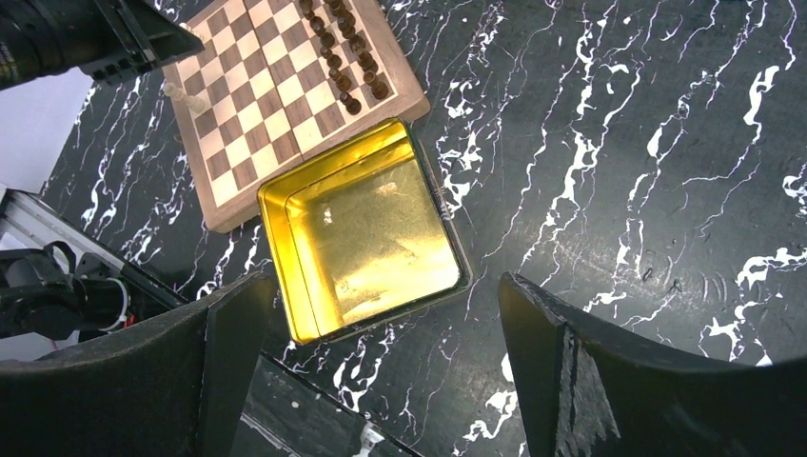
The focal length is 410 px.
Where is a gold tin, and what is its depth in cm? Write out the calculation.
Pixel: (363, 240)
Edge pixels: (275, 264), (436, 201)
Apparent size = √((436 − 275)² + (264 − 201)²) = 173 px
True size ≈ 16.9 cm
Distance from the camera = focal length × true size ÷ apparent size = 410 × 16.9 ÷ 173 = 40.1 cm
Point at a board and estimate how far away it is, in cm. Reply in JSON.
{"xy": [276, 119], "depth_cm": 46.3}
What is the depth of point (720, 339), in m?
0.315
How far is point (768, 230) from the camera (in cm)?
31.6
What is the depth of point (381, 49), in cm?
43.1
